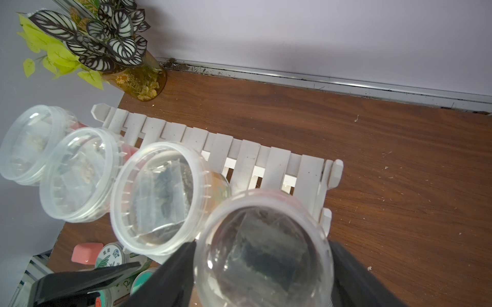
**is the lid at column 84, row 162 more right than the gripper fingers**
No

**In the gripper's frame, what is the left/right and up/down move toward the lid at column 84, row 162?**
Left 13.7 centimeters, up 2.4 centimeters.

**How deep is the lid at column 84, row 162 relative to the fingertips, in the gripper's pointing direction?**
Approx. 5.3 centimeters.

